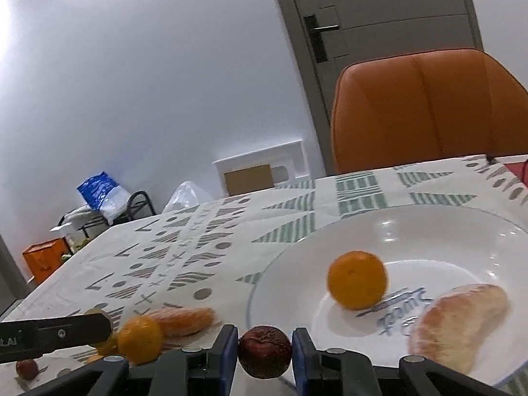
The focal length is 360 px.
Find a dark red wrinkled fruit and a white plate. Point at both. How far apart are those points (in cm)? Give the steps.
Dark red wrinkled fruit: at (264, 352), depth ≈ 12.0 cm
White plate: at (513, 237), depth ≈ 21.9 cm
Offset in the image plane ≈ 18.5 cm
Depth offset = 21.9 − 12.0 = 9.9 cm
Distance = √(offset in the image plane² + depth offset²) = √(18.5² + 9.9²) = 21.0 cm
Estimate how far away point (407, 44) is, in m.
1.363
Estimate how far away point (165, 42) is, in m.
1.561
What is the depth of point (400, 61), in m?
0.693
